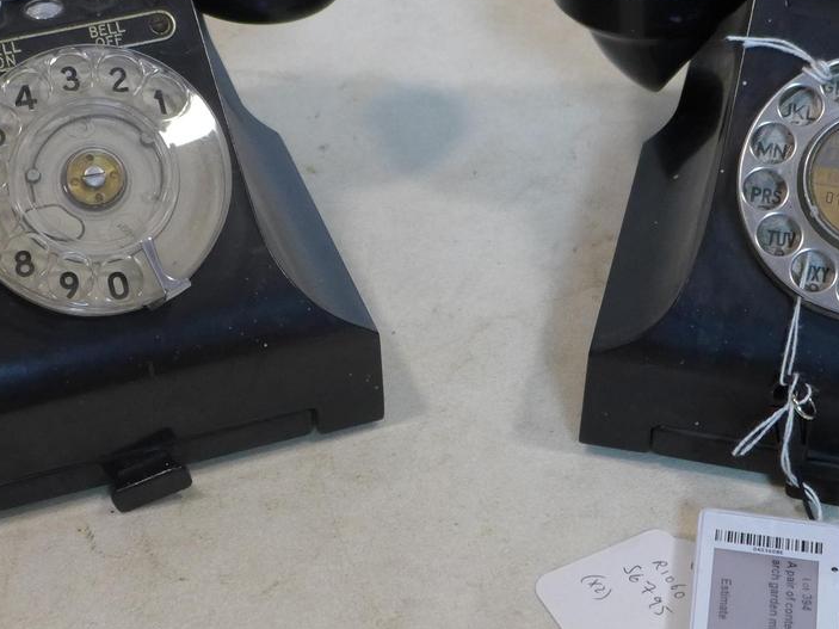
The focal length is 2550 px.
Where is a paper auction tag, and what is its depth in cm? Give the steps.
Pixel: (622, 598)
Edges: (557, 623), (692, 567)
Size in the image = sqrt((692 - 557)^2 + (623 - 567)^2) = 146 px
Actual size ≈ 4.1 cm
Depth = focal length * actual size / size in the image = 2550 * 4.1 / 146 = 71.6 cm
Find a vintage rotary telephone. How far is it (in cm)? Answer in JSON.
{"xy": [38, 152], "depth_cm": 73.1}
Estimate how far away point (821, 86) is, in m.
0.74
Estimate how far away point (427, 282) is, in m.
0.83
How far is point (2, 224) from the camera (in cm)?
72.6
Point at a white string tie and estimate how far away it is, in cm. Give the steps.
Pixel: (789, 417)
Edges: (796, 298), (808, 517)
Size in the image = sqrt((808 - 796)^2 + (517 - 298)^2) = 219 px
Actual size ≈ 6.2 cm
Depth = focal length * actual size / size in the image = 2550 * 6.2 / 219 = 72.2 cm
